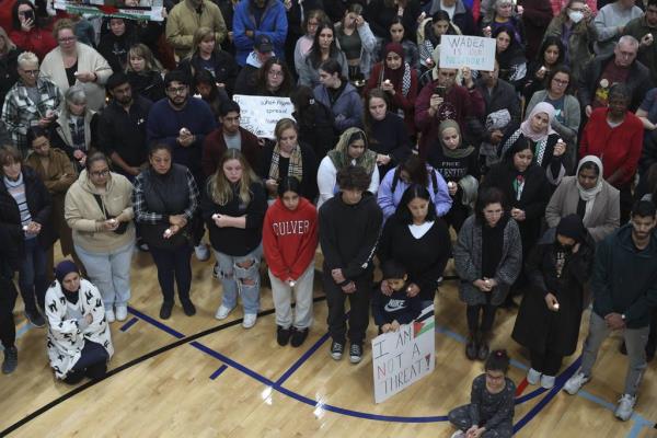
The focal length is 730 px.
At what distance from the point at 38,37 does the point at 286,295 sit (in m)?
4.18

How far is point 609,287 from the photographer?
201 inches

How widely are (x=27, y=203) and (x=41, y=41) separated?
2.75 m

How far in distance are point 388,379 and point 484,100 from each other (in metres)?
2.89

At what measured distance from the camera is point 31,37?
7785 mm

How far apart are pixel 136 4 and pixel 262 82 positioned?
199cm

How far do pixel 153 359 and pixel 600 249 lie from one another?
3.61m

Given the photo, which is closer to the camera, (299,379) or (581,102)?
(299,379)

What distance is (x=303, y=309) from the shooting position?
609 centimetres

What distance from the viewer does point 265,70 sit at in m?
6.89

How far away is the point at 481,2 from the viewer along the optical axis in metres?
8.91

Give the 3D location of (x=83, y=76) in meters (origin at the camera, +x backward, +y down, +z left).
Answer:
(-7.10, -1.40, 2.39)

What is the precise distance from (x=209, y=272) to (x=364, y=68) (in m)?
2.77

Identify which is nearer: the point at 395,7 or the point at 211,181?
the point at 211,181

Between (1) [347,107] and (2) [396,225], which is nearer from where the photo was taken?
(2) [396,225]

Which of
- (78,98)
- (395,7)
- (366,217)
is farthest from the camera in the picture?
(395,7)

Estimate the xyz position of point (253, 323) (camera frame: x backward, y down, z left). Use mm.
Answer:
(-6406, 921, 661)

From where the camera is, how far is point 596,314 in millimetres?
5289

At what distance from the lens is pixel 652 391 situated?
5.65 metres

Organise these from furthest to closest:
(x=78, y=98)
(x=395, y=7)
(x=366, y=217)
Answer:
(x=395, y=7), (x=78, y=98), (x=366, y=217)

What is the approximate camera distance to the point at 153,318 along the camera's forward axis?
6.53 m

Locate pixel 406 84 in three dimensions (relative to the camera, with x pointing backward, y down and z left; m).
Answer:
(-7.22, -1.33, -0.78)

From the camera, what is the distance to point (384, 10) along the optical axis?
27.0 feet
